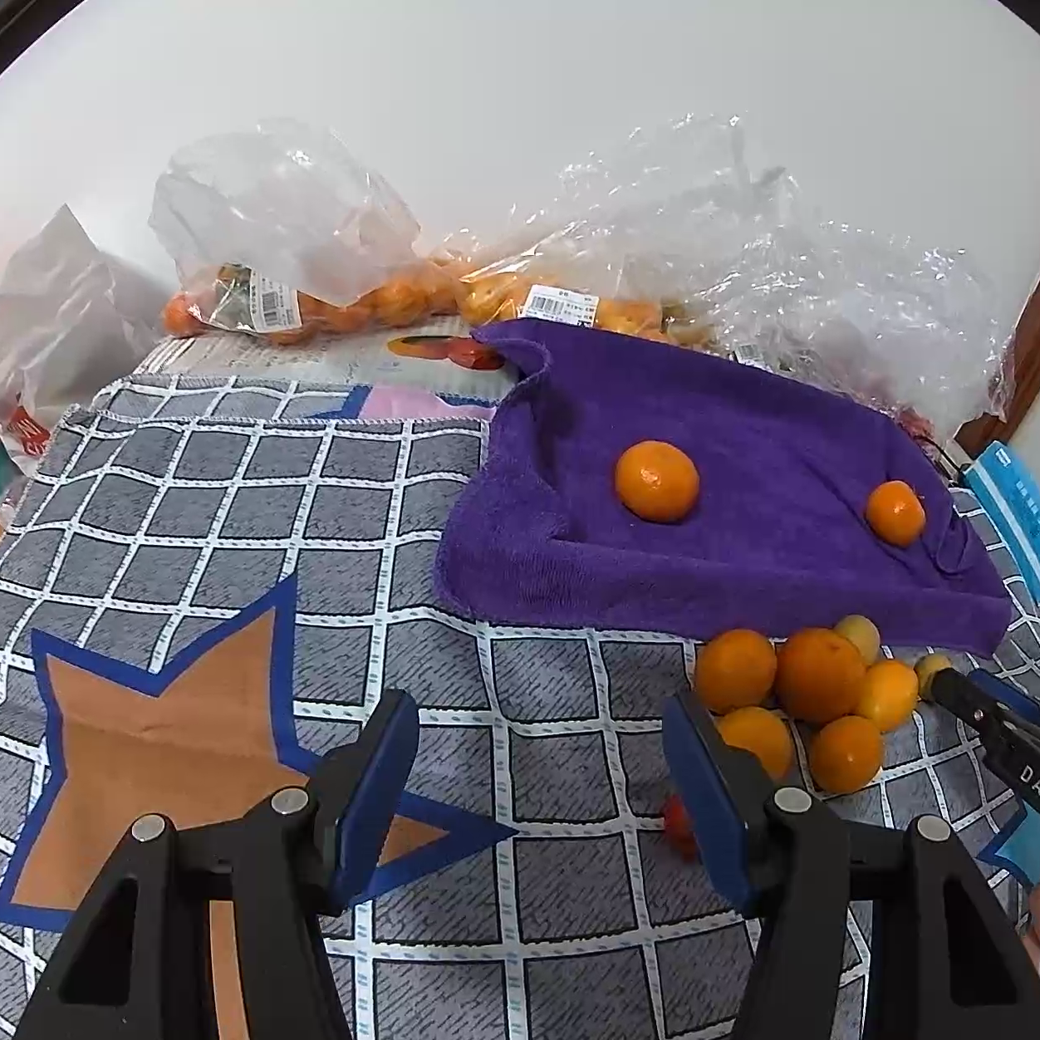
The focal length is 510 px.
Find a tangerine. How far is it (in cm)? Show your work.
Position in the image: (657, 483)
Edges: (657, 440), (657, 522)
Size in the image = 522 - 440 = 82 px
True size ~ 4.0 cm
Depth = focal length * true size / size in the image = 510 * 4.0 / 82 = 24.9 cm
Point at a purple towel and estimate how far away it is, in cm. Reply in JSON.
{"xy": [777, 550], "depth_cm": 25.6}
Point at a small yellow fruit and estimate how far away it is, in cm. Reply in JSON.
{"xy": [856, 629], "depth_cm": 20.3}
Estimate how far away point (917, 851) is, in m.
0.05
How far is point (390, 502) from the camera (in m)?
0.23
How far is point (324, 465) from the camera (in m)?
0.23
